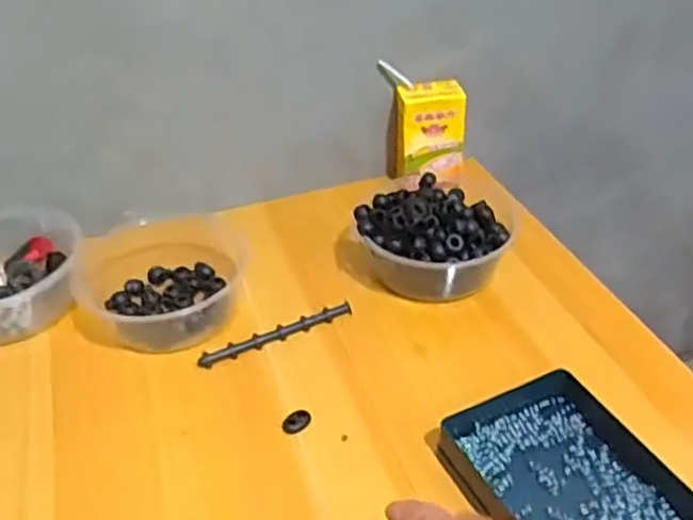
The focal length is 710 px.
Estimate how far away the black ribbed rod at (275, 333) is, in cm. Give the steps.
Edges: (197, 364), (351, 307)
Actual size ≈ 13.7 cm
Size in pixels = √((351 - 197)² + (364 - 307)²) = 164 px
Distance from the camera = focal length × actual size / size in pixels = 710 × 13.7 / 164 = 59.3 cm
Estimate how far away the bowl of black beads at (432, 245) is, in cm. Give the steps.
Edges: (355, 231), (513, 231)
Actual size ≈ 14.2 cm
Size in pixels = 513 - 355 = 158 px
Distance from the camera = focal length × actual size / size in pixels = 710 × 14.2 / 158 = 63.8 cm
